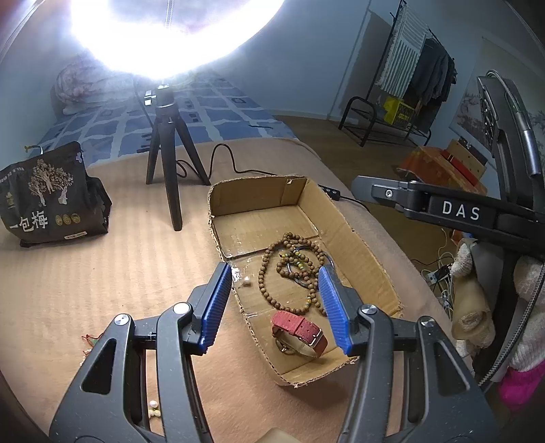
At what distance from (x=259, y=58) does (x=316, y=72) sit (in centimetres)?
55.4

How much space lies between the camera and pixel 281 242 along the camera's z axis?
29.5 centimetres

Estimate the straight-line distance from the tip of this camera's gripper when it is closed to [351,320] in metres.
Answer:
0.069

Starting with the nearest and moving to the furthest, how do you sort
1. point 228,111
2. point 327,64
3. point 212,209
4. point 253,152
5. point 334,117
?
point 212,209 < point 253,152 < point 228,111 < point 327,64 < point 334,117

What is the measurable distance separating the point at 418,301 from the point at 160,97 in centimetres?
50.7

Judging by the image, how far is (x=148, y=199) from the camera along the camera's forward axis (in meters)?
0.314

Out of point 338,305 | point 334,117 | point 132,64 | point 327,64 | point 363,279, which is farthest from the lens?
point 334,117

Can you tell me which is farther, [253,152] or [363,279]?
[253,152]

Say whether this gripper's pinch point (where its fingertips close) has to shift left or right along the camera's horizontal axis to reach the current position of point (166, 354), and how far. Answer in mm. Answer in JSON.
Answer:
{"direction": "left", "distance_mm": 33}

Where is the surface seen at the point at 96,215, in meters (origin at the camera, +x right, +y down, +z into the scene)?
(-0.251, 0.000, 0.219)

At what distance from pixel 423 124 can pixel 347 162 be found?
143.6 centimetres

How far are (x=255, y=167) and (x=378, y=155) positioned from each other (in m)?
1.546

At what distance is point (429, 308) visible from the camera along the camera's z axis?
0.276m

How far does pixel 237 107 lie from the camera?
75.8 cm

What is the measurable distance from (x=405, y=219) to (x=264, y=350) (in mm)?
1121

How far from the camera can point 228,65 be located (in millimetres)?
1196

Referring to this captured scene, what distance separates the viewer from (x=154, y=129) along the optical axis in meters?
0.252

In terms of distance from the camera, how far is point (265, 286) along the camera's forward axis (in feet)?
0.829

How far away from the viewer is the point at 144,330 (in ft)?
0.205

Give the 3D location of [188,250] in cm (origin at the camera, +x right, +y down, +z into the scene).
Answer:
(-11.6, 4.9, 26.9)

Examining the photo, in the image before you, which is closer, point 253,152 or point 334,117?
point 253,152

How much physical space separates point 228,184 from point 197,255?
4.25 inches

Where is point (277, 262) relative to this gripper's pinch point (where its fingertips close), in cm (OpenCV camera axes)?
(0.5, 3.0, 15.0)

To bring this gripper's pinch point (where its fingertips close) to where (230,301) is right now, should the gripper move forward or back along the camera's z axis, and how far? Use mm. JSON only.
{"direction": "forward", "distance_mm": 102}

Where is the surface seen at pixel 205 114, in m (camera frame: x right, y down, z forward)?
(-0.237, -0.353, 0.647)

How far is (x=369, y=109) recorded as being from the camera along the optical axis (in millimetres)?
1789
